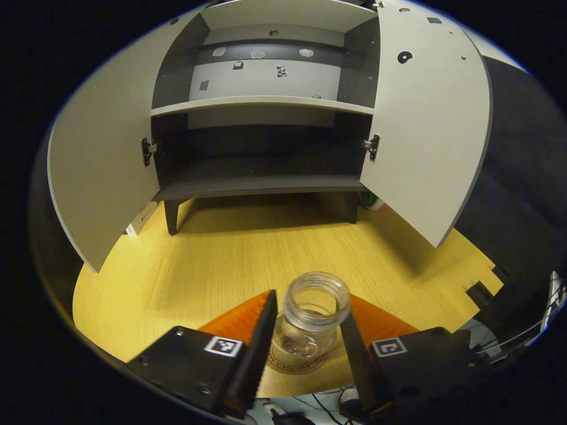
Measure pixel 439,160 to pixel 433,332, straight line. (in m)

0.221 m.

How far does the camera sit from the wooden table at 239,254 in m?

0.338 m.

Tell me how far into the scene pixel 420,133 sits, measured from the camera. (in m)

0.193 m.

